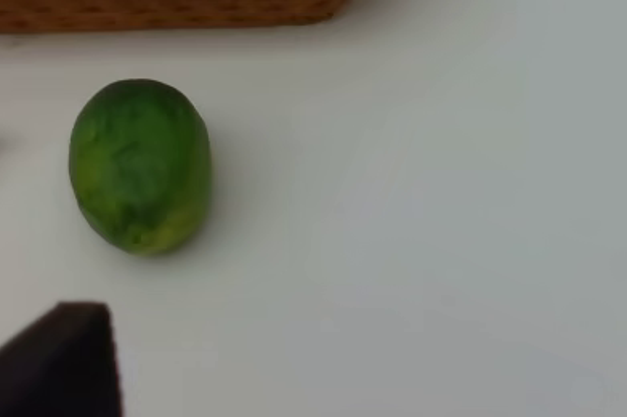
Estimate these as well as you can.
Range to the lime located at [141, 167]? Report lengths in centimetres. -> around 41.3 cm
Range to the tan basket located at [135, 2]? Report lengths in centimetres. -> around 51.6 cm
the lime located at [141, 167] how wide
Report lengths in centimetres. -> around 6.0 cm
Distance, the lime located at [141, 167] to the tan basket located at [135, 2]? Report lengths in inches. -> around 5.3 in
